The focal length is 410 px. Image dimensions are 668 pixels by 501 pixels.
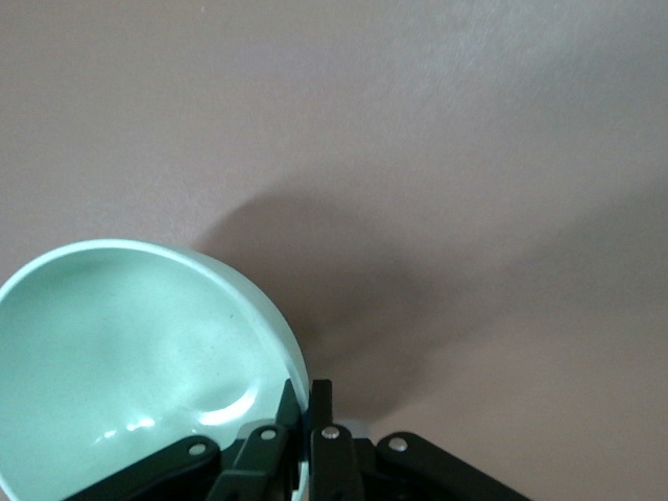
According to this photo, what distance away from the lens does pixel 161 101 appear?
19.8 cm

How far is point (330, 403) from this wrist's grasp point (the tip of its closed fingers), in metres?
0.03

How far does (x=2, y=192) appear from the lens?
0.712ft

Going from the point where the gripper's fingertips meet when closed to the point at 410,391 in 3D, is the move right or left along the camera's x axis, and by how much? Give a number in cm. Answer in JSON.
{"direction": "right", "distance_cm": 4.9}

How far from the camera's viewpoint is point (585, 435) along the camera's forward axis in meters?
0.20

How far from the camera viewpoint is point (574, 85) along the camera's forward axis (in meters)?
0.17

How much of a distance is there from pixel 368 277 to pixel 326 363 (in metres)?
0.05

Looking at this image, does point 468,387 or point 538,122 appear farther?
point 468,387

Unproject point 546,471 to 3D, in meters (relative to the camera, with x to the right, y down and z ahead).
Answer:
(0.109, 0.114, 0.208)

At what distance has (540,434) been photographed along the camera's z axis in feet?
0.67

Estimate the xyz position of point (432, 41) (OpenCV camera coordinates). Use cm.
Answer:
(4.3, -9.4, 17.8)

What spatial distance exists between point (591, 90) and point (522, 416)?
15.8 centimetres

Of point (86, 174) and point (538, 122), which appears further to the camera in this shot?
point (86, 174)

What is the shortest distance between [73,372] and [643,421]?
10.42 inches

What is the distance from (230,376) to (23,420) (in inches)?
3.10

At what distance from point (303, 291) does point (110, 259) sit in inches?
3.53

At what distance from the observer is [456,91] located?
18.1 centimetres

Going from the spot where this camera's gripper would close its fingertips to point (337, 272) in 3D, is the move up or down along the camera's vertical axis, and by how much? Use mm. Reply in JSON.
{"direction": "up", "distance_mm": 49}

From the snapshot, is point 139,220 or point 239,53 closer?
point 239,53

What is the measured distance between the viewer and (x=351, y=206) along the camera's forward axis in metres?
0.20

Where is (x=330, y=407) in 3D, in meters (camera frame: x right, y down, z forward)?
(-0.002, 0.052, 0.136)

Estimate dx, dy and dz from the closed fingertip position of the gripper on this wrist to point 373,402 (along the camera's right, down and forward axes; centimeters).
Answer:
(3.0, 2.0, 4.9)

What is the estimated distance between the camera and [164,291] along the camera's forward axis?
0.560ft

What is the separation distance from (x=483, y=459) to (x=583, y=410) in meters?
0.06

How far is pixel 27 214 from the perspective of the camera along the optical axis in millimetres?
218
